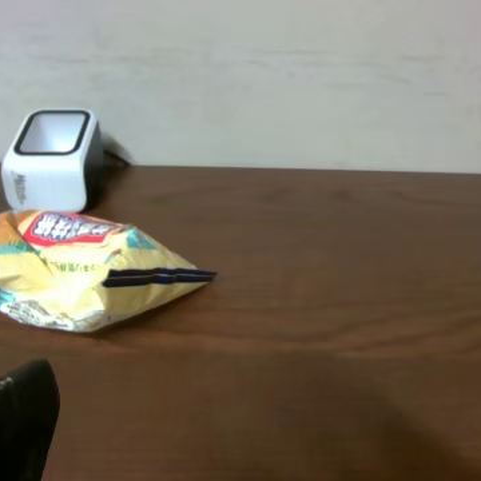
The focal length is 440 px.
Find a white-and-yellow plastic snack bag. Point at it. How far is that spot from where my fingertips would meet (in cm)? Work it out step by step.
Where the fingertips would meet: pixel (269, 398), depth ≈ 9.5 cm
White-and-yellow plastic snack bag: pixel (70, 271), depth ≈ 32.6 cm
Forward = object depth − fingertip depth = 32.6 − 9.5 = 23.1 cm
Right of the fingertips ≈ -15.1 cm
Down from the fingertips ≈ -1.0 cm
Total distance = √(forward² + right² + down²) = √(23.1² + (-15.1)² + (-1.0)²) = 27.6 cm
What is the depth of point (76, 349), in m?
0.322
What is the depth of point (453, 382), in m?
0.301
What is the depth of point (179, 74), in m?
0.551
